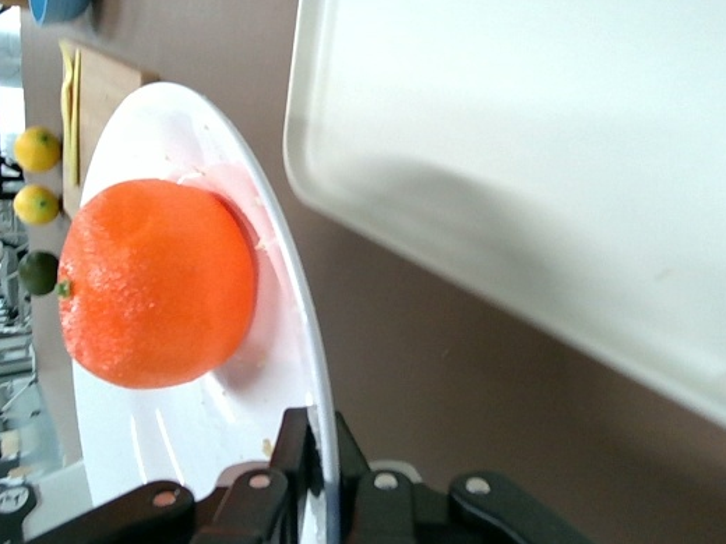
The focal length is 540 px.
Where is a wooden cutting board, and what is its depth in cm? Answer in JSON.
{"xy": [108, 80], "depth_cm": 57.2}
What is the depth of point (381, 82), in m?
0.256
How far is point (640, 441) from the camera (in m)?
0.176
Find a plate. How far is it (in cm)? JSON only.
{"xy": [179, 433], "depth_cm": 24.3}
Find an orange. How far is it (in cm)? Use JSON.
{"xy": [157, 261], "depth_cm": 17.2}
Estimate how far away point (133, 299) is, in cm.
16.9
